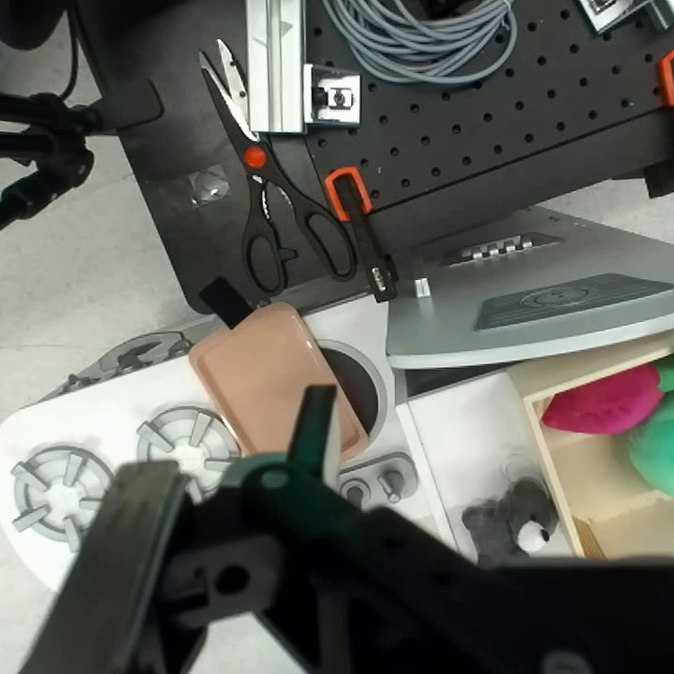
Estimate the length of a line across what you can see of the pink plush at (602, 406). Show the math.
True size ≈ 3.5 cm
Edges: (594, 381), (612, 433)
Size in the image = √((612 − 594)² + (433 − 381)²) = 55 px
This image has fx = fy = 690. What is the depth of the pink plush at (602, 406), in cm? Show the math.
Depth = focal length × true size ÷ size in the image = 690 × 3.5 ÷ 55 = 43.9 cm
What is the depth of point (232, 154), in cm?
54.7
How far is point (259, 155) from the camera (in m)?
0.541
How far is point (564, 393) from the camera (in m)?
0.423
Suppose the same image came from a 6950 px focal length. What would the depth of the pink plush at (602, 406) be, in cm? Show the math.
Depth = focal length × true size ÷ size in the image = 6950 × 3.5 ÷ 55 = 442.3 cm
